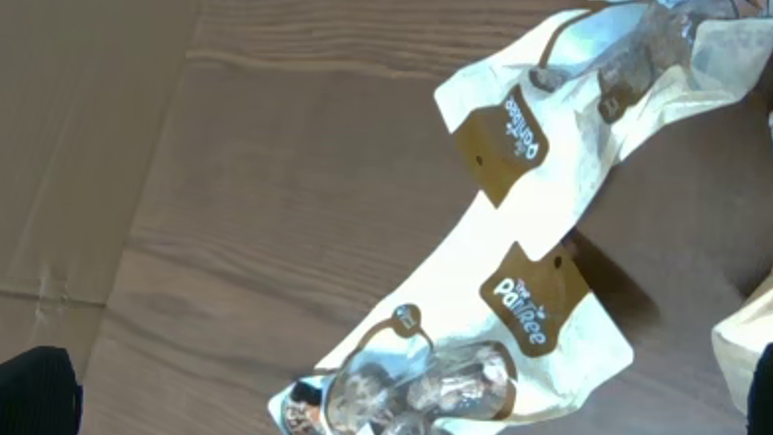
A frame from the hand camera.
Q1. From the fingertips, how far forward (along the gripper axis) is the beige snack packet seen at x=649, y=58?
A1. 30.3 centimeters

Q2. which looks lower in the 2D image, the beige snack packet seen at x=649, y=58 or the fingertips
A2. the fingertips

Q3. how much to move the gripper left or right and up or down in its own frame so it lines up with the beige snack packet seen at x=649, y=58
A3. right 16.2 centimeters; down 4.3 centimeters

